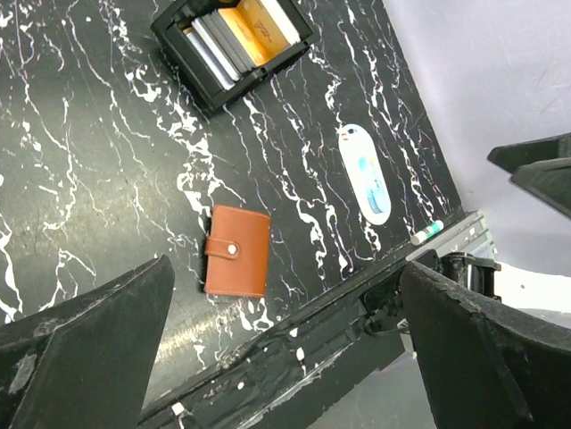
Query: For the point at (461, 40) and the point at (114, 373), how much farther from the camera is the first? I need it in centimeters. Leave out the unit.
Result: 59.9
Query: Which object has the greater depth, the point at (102, 60) or the point at (17, 193)?
Result: point at (102, 60)
Query: farther from camera: the point at (343, 270) or the point at (427, 63)?
Result: point at (427, 63)
Query: camera to the point at (438, 164) distance pls
I need it in centimeters. Leave out the unit.
Result: 75.3
Query: Could you tell me how far apart the point at (438, 164) and the point at (343, 270) really are? I need it in centimeters. Leave out the unit.
Result: 33.6
Query: Estimate the true distance between the point at (461, 40) and the point at (427, 63). I need it in centimeters. Leave out the unit.
Result: 7.7
